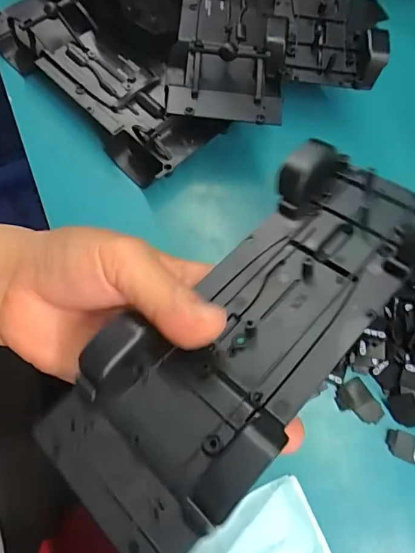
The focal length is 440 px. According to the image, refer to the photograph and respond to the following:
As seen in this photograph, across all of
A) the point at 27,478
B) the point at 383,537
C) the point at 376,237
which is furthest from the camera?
the point at 27,478

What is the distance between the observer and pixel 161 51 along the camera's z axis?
11.36 inches

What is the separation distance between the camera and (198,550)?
0.217 meters

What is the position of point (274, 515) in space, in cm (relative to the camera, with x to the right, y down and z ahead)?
(3.2, 11.6, 22.6)

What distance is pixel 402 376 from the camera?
0.251 m

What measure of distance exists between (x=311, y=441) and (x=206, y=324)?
0.382ft

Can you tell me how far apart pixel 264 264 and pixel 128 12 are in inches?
7.95

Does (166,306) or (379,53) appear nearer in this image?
(166,306)

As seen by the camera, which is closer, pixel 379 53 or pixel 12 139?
pixel 379 53

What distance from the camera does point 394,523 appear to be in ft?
0.768

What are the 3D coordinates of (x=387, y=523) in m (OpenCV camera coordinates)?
(0.090, 0.123, 0.234)

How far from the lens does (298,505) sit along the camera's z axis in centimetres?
22.8

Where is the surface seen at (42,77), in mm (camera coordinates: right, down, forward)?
(-116, -140, 294)

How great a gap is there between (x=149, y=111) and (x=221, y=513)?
0.235m

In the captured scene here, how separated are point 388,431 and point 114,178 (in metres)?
0.223

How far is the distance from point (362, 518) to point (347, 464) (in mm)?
25

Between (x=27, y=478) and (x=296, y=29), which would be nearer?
(x=296, y=29)

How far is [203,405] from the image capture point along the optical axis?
169mm

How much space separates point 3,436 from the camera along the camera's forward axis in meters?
0.427

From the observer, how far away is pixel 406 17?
383mm

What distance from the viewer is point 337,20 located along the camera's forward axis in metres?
0.314

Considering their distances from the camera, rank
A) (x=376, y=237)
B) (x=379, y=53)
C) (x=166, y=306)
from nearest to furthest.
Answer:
(x=166, y=306) < (x=376, y=237) < (x=379, y=53)

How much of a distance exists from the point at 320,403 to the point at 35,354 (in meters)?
0.152
